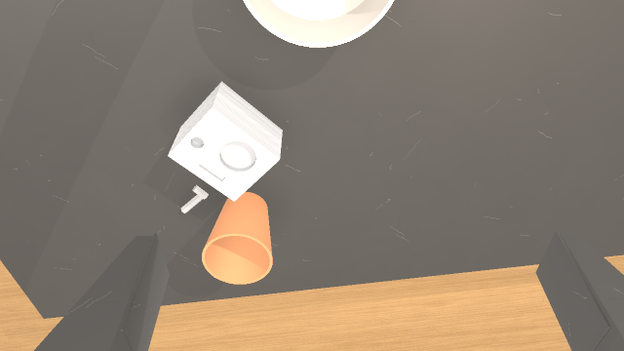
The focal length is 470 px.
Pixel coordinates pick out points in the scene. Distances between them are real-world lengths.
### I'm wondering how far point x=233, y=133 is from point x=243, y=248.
Approximately 16.9 centimeters.

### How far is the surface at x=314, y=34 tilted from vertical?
Approximately 5°.

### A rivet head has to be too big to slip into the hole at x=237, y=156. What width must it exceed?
Approximately 3.6 centimeters.

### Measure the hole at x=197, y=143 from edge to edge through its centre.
Approximately 1.3 centimeters.

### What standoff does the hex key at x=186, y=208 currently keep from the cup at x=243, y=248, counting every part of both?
Approximately 2.2 centimeters.

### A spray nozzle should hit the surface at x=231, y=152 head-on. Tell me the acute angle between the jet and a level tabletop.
Approximately 90°.

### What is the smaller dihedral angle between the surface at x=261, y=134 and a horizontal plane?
Approximately 90°.

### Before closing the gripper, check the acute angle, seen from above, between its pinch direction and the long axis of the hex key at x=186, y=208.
Approximately 42°.

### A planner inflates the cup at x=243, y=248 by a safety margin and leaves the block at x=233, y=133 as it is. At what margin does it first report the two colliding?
Approximately 2.3 centimeters.

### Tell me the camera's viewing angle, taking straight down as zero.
Approximately 35°.

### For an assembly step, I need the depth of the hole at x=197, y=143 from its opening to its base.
Approximately 0.7 centimeters.

